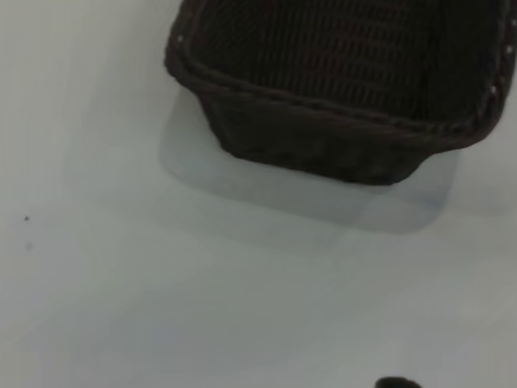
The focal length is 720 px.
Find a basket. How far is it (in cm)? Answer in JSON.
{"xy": [353, 78], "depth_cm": 53.0}
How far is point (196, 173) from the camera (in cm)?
51.4
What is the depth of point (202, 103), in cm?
44.9
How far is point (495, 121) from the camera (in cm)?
41.3
